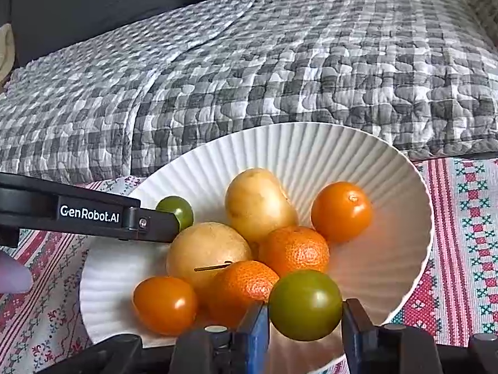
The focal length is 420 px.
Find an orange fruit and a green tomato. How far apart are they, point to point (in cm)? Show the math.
Orange fruit: pixel (290, 249), depth ≈ 21.0 cm
Green tomato: pixel (306, 299), depth ≈ 13.3 cm
Gap across the image ≈ 1.3 cm
Depth gap = 21.0 − 13.3 = 7.7 cm
Straight-line distance = √(gap across the image² + depth gap²) = √(1.3² + 7.7²) = 7.8 cm
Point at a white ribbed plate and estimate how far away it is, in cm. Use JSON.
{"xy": [377, 269], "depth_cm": 20.3}
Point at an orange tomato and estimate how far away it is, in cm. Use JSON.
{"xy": [166, 304], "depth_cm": 19.5}
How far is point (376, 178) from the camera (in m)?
0.249
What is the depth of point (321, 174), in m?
0.275
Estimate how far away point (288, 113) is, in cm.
32.2
